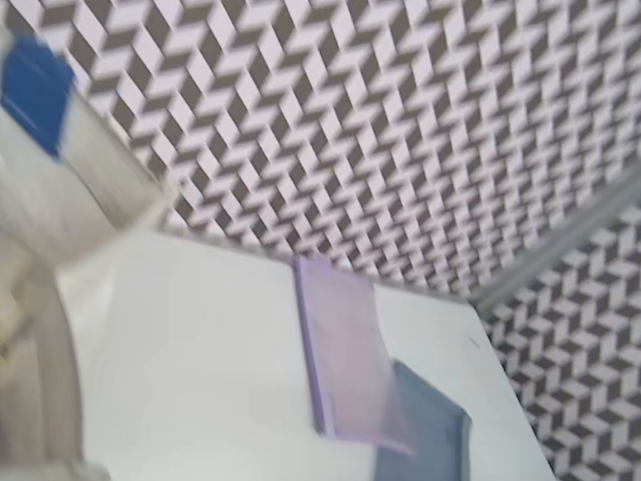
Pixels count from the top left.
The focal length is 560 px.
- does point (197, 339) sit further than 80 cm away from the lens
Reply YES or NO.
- NO
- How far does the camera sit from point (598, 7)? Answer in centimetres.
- 60.3 cm
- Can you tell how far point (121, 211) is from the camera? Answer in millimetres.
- 248 mm
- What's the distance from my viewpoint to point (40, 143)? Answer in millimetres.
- 253 mm
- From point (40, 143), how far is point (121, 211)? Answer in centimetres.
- 5.4 cm
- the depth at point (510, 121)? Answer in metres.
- 0.677 m
